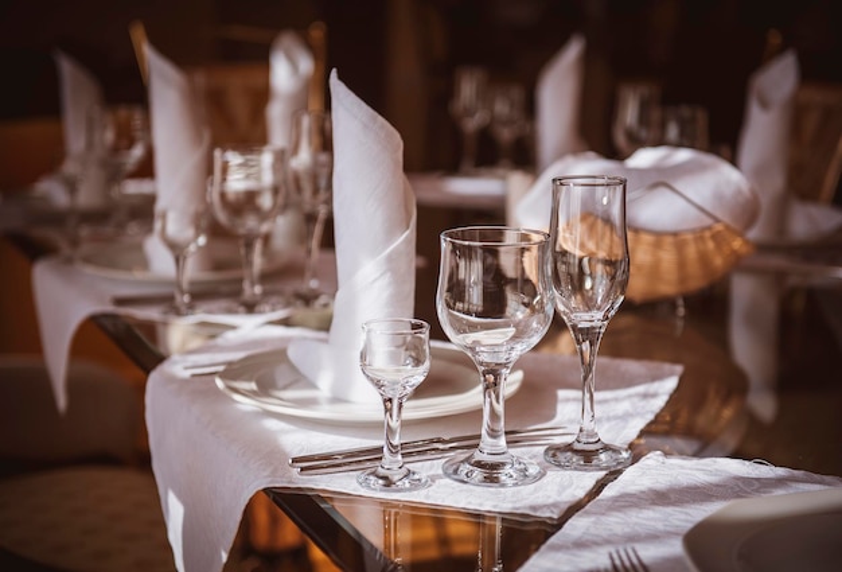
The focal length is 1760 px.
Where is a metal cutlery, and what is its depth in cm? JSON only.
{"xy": [418, 448], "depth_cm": 125.2}
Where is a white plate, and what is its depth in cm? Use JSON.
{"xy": [314, 404], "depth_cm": 132.0}
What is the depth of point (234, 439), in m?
1.285
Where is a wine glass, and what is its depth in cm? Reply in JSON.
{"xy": [589, 296], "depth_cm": 123.7}
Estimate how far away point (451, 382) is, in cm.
137.5
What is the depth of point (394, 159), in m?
1.362
